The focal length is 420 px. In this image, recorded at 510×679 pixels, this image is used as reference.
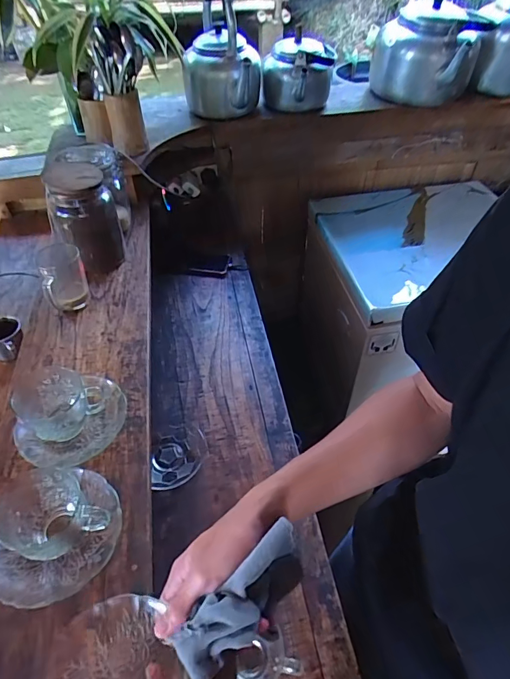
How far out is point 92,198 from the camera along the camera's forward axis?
0.706 meters

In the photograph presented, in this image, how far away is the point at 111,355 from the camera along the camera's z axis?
645 mm

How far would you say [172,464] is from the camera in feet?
2.218

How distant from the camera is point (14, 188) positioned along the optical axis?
3.801 feet

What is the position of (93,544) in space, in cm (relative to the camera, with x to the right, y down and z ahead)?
(-17.4, 22.2, 45.3)

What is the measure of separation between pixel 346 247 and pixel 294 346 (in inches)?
12.18

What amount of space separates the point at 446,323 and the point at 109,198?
1.988 feet

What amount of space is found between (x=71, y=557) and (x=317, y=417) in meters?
0.806

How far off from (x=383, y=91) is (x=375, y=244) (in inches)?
16.36

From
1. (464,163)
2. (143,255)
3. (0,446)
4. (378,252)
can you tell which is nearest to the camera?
(0,446)

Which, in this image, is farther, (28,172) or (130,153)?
(28,172)

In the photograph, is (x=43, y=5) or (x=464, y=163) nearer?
(x=43, y=5)

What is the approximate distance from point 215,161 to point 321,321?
0.527 metres

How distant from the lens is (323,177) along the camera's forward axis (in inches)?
50.28

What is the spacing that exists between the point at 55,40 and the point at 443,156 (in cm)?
112.5

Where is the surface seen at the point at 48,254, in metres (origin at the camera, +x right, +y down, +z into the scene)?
(-0.333, -0.138, 0.678)

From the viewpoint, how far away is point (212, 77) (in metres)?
0.955

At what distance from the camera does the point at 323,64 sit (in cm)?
102.1

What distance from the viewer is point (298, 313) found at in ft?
3.961

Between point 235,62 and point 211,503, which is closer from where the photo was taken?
point 211,503

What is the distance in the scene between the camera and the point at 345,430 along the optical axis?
458mm

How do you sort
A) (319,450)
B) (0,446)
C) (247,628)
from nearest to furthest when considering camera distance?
1. (247,628)
2. (319,450)
3. (0,446)

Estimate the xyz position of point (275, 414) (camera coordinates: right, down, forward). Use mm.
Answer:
(36, 132, 738)
